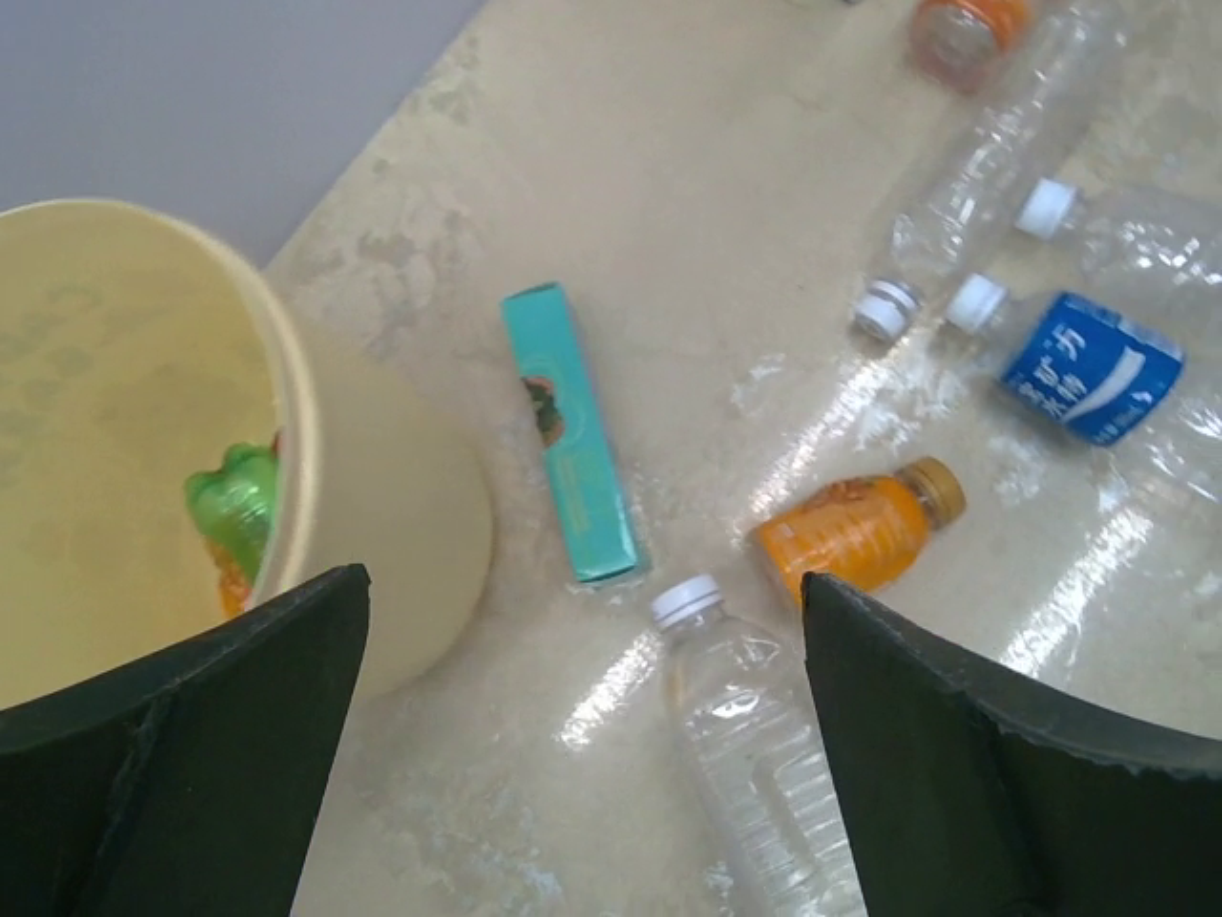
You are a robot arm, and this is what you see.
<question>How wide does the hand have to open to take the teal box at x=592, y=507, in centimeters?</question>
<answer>3.7 centimeters</answer>
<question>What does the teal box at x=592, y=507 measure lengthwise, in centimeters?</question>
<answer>18.7 centimeters</answer>
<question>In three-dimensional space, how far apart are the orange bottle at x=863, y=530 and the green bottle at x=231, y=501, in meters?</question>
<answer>0.342 meters</answer>
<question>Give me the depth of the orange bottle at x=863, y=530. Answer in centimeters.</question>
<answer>39.4 centimeters</answer>
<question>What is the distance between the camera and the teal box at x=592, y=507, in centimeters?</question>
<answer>43.5 centimeters</answer>
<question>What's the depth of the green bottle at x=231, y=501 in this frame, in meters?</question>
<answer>0.404 meters</answer>
